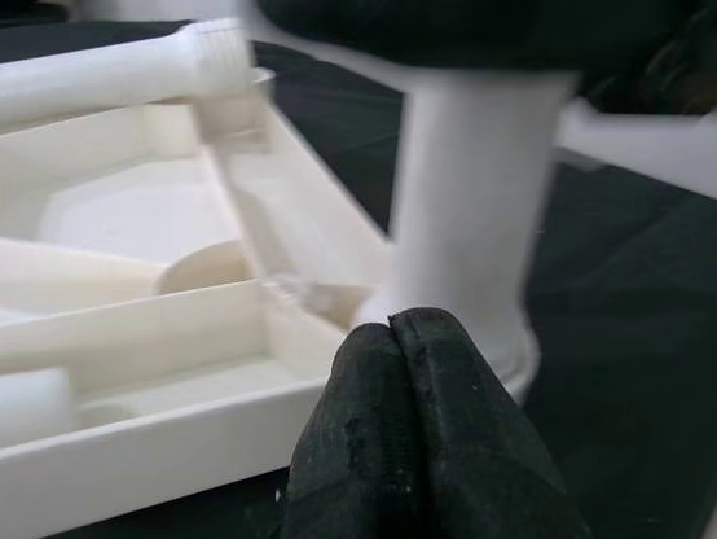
### Find the distance between the surface at (92, 342) and the camera.
Approx. 176 mm

### Find the distance between the surface at (383, 483) and the camera.
Approx. 59 mm

### Find the distance between the surface at (287, 204) and the camera.
Approx. 320 mm

### Find the distance between the surface at (135, 182) and the camera.
Approx. 335 mm

### Find the distance between the surface at (299, 366) and the camera.
Approx. 190 mm

